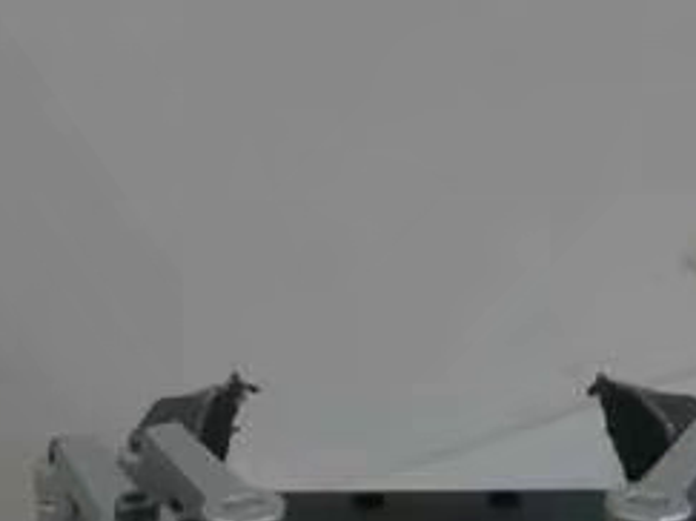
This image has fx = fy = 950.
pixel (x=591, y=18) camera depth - 25.2 in
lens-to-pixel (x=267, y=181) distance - 26.6 in
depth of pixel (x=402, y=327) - 27.7 in
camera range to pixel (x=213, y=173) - 26.5 in
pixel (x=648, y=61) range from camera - 25.5 in
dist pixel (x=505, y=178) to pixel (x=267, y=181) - 6.7 in
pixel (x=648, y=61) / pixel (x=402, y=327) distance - 10.2 in
